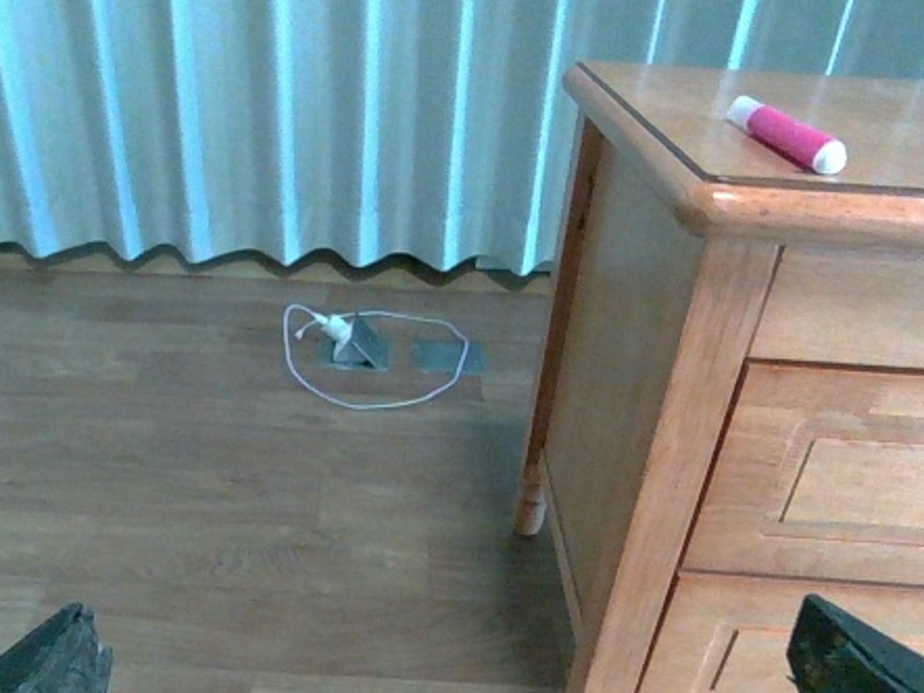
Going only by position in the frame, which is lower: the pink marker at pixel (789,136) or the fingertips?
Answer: the fingertips
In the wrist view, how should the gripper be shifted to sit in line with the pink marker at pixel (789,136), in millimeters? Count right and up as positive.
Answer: 216, 2
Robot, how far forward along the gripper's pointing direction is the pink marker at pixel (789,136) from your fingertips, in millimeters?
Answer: 380
